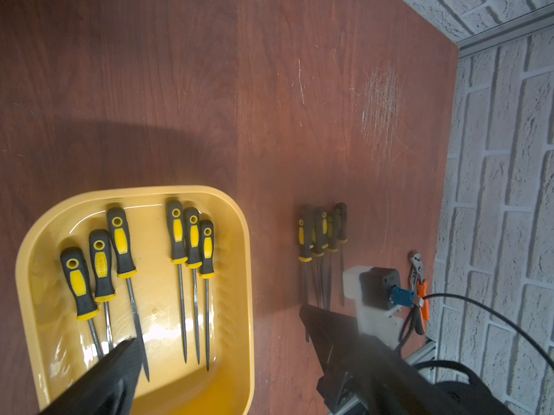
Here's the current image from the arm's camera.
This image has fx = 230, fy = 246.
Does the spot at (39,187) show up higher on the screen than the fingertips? Yes.
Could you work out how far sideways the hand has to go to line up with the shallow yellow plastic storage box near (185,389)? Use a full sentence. The lateral shift required before the jaws line up with the shallow yellow plastic storage box near (185,389) is 7.6 cm to the left.
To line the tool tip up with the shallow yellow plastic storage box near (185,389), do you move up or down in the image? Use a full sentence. In the wrist camera image, pointing straight at the shallow yellow plastic storage box near (185,389) requires the gripper to move down.
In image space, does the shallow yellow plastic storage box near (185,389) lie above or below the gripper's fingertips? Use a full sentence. The shallow yellow plastic storage box near (185,389) appears below the gripper's fingertips in the 2D image.
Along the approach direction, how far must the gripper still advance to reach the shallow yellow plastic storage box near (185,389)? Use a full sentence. For the fingertips to be even with the shallow yellow plastic storage box near (185,389), the arm must advance 9.0 cm.
